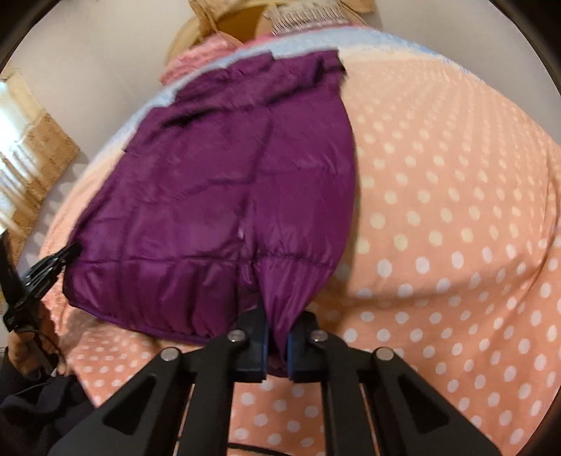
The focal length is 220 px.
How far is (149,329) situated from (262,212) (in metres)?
0.131

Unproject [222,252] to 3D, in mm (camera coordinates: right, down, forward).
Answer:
(-30, 8, 122)

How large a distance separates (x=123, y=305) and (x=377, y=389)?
190mm

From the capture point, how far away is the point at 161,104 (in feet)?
2.120

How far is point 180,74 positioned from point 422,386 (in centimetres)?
173.4

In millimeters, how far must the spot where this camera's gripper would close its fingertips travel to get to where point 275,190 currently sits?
66

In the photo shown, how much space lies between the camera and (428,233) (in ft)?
0.308

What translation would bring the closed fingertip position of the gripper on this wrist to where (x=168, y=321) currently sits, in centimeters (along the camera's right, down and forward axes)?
(-7.6, 2.2, 0.3)

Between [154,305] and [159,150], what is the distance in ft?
0.704

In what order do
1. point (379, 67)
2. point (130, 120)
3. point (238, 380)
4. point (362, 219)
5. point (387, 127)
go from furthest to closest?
point (130, 120) > point (379, 67) > point (387, 127) > point (362, 219) > point (238, 380)

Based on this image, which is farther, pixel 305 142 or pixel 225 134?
pixel 225 134

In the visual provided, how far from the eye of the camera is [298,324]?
86mm

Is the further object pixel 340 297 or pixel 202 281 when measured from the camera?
pixel 202 281

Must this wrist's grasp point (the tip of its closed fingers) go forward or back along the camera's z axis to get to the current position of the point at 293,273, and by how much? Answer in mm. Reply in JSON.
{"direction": "back", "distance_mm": 31}

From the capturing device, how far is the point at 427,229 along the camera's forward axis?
0.095 metres

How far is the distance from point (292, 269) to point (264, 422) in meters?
0.086

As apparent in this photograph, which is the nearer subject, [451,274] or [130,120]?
[451,274]

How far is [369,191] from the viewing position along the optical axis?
4.67 inches

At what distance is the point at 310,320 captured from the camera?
8.9 centimetres

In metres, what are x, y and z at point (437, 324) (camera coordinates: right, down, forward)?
(0.077, 0.040, 0.074)

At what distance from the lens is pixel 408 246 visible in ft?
0.318

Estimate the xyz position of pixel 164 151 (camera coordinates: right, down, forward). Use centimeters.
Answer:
(-14.4, -11.5, 23.8)

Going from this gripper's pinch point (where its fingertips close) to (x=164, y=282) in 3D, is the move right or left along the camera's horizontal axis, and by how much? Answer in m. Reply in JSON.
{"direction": "left", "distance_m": 0.075}

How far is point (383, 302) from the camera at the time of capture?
3.59 inches

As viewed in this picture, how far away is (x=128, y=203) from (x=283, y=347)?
0.228m

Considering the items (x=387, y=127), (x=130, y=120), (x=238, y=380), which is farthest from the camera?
(x=130, y=120)

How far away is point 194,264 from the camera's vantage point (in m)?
0.125
